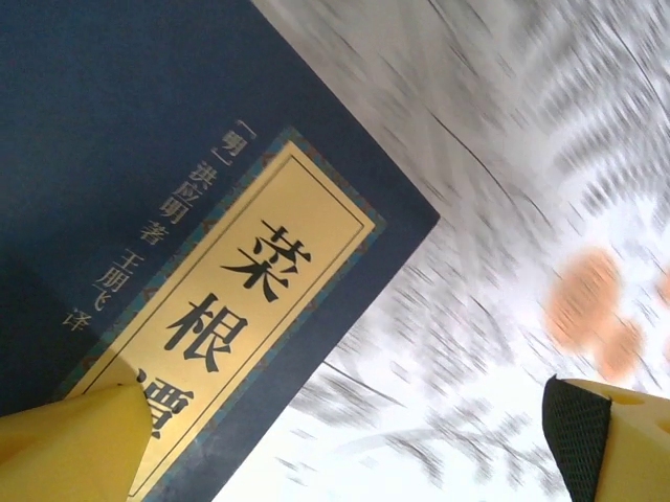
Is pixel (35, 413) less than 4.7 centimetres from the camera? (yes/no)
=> No.
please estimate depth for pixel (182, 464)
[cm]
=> Somewhere near 9.9 centimetres.
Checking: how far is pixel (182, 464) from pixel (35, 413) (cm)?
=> That's roughly 3.7 centimetres.
